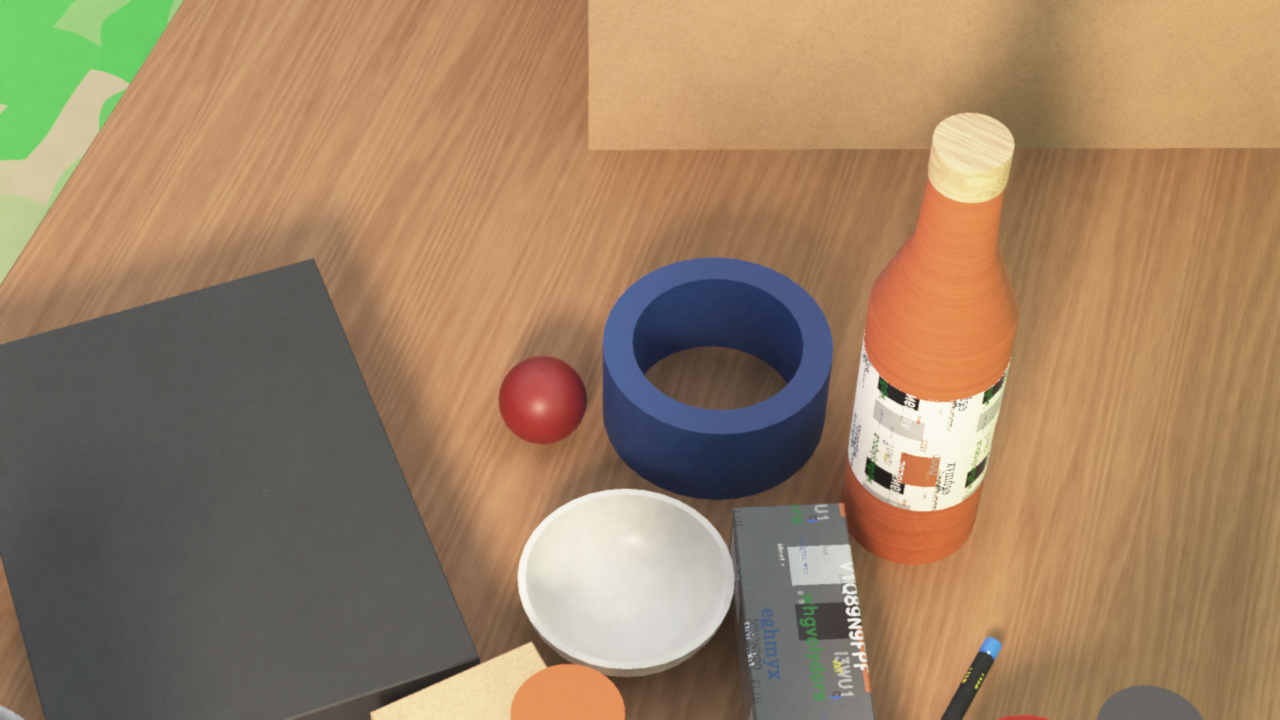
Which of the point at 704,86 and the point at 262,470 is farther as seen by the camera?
the point at 704,86

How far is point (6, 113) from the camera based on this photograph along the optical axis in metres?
2.474

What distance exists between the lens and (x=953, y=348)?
909 millimetres

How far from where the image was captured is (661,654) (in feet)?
3.216

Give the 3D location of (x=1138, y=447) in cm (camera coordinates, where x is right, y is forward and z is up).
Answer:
(22.7, 106.2, -4.0)

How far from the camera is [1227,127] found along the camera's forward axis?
1.174m

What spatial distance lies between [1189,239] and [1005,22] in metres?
0.142

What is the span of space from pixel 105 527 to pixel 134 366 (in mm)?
87

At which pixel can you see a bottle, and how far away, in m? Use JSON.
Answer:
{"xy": [935, 357], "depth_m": 0.912}

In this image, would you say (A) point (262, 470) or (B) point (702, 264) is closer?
(A) point (262, 470)

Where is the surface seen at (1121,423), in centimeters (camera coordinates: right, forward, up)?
(22.1, 107.1, -2.9)

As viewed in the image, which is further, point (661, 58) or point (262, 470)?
point (661, 58)

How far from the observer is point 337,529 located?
971mm

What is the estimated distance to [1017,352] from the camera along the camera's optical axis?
109.7cm

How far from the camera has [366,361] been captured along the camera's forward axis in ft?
3.567

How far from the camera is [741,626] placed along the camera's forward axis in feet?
3.171

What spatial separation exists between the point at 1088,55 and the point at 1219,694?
0.328 m

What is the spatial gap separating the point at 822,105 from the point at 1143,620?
0.310 metres
